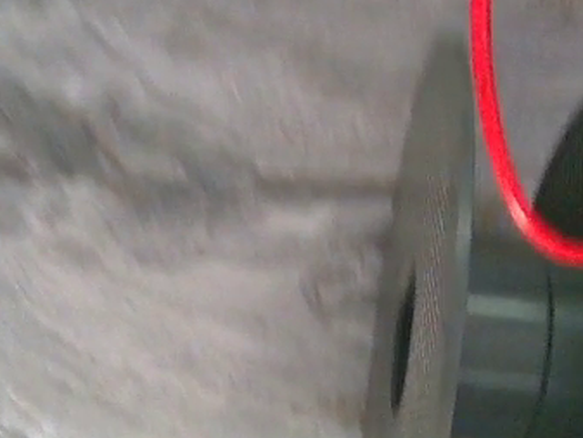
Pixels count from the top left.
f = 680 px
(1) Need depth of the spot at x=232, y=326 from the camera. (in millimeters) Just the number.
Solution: 336
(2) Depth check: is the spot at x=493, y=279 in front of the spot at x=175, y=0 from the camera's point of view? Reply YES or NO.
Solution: YES
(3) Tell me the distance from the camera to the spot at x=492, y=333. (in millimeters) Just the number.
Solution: 194
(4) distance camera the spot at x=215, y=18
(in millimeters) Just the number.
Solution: 374
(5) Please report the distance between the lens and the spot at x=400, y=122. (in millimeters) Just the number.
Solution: 357
